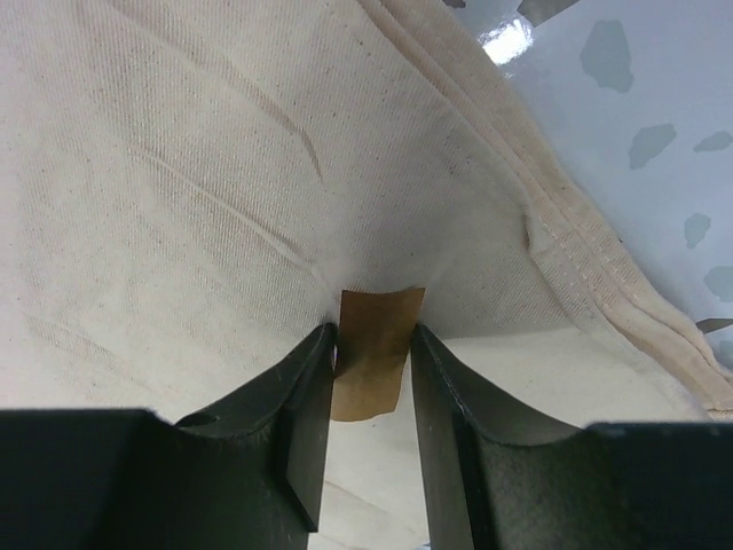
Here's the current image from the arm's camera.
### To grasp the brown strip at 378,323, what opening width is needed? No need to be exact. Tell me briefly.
22 mm wide.

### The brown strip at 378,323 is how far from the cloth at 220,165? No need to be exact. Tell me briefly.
The distance is about 61 mm.

